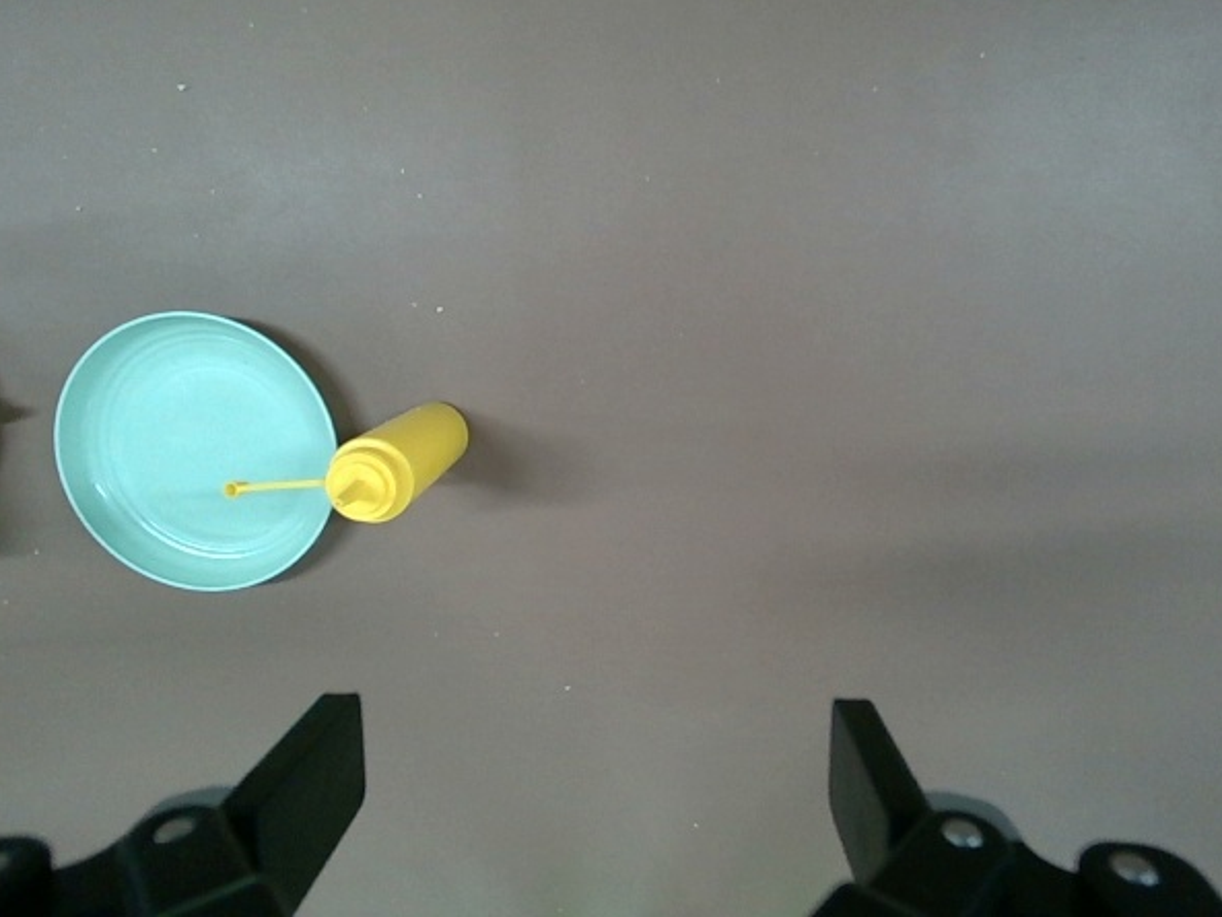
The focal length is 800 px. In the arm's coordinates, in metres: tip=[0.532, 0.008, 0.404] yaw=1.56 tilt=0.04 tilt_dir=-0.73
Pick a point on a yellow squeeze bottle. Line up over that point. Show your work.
Yellow squeeze bottle: pixel (380, 468)
Where the gripper would land: (653, 426)
Gap right in the picture ~ -0.141 m
Gap up in the picture ~ 0.000 m
Picture right, in the arm's axes = (cos(yaw), sin(yaw)) = (cos(1.56), sin(1.56)) = (0.011, 1.000)
Picture up, in the arm's axes = (-sin(yaw), cos(yaw)) = (-1.000, 0.011)
Move = gap right * picture right + gap up * picture up = -0.141 * (0.011, 1.000) + 0.000 * (-1.000, 0.011) = (-0.002, -0.141) m
Goal = tip + move = (0.532, 0.008) + (-0.002, -0.141) = (0.530, -0.133) m
Length of the move = sqrt((-0.002)**2 + (-0.141)**2) = 0.141 m
Lined up already (within 0.02 m)? 0.141 >= 0.02, so no
